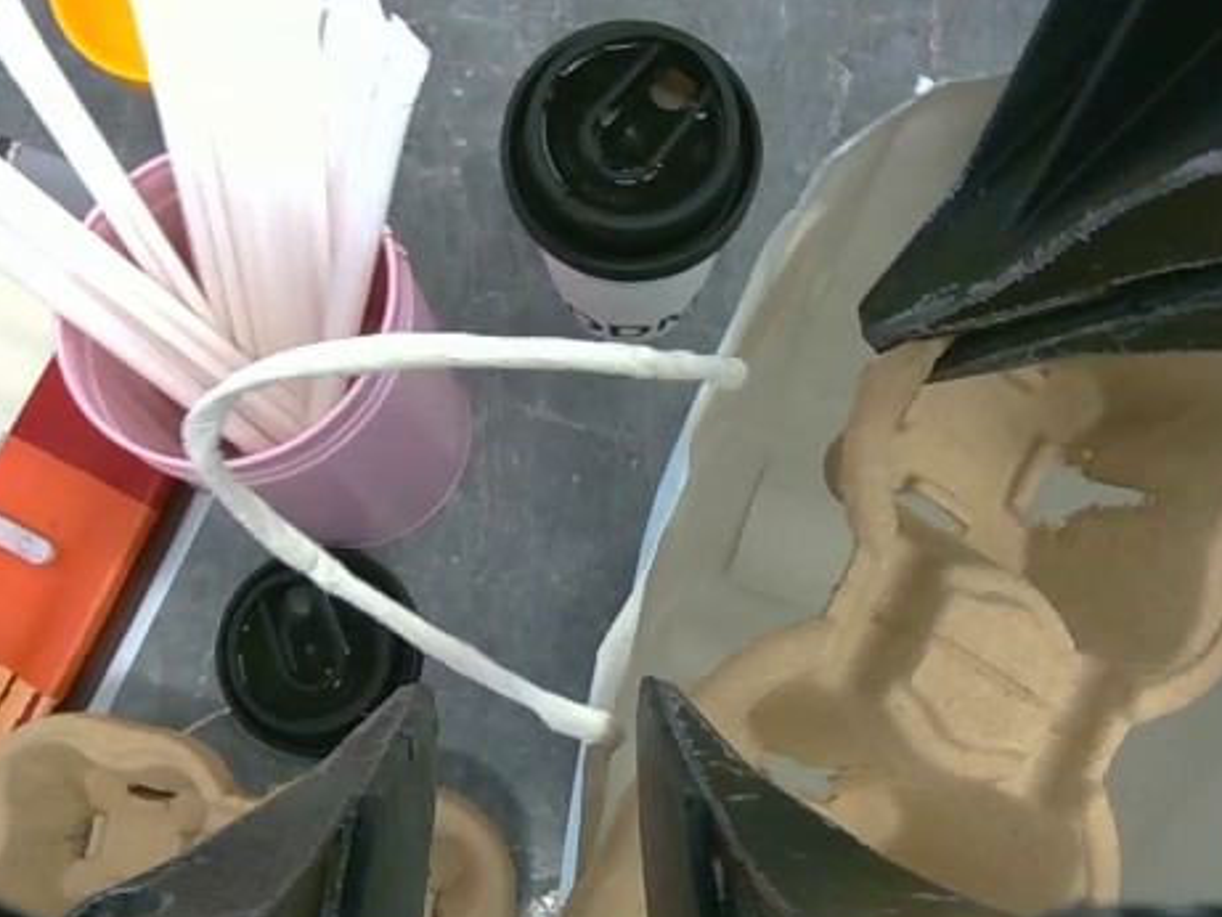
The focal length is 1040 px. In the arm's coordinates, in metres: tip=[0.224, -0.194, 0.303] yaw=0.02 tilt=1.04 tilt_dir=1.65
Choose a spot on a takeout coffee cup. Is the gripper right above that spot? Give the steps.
Takeout coffee cup: pixel (632, 125)
Going straight down, the gripper lands at: (616, 724)
Offset right in the picture ≈ 0.014 m
Offset up in the picture ≈ 0.195 m
Picture right, in the arm's axes = (cos(yaw), sin(yaw)) = (cos(0.02), sin(0.02)) = (1.000, 0.020)
Picture up, in the arm's axes = (-sin(yaw), cos(yaw)) = (-0.020, 1.000)
Move = offset right × picture right + offset up × picture up = 0.014 × (1.000, 0.020) + 0.195 × (-0.020, 1.000) = (0.010, 0.195) m
Goal = tip + move = (0.224, -0.194) + (0.010, 0.195) = (0.234, 0.001) m
Distance to move = √(0.010² + 0.195²) = 0.195 m
Lined up (within 0.02 m)? 0.195 ≥ 0.02, so no
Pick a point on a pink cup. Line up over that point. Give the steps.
Pink cup: pixel (367, 475)
Going straight down, the gripper lands at: (616, 724)
Offset right in the picture ≈ -0.081 m
Offset up in the picture ≈ 0.086 m
Picture right, in the arm's axes = (cos(yaw), sin(yaw)) = (cos(0.02), sin(0.02)) = (1.000, 0.020)
Picture up, in the arm's axes = (-sin(yaw), cos(yaw)) = (-0.020, 1.000)
Move = offset right × picture right + offset up × picture up = -0.081 × (1.000, 0.020) + 0.086 × (-0.020, 1.000) = (-0.083, 0.084) m
Goal = tip + move = (0.224, -0.194) + (-0.083, 0.084) = (0.141, -0.110) m
Distance to move = √((-0.083)² + 0.084²) = 0.118 m
Lined up before the move (within 0.02 m)? 0.118 ≥ 0.02, so no
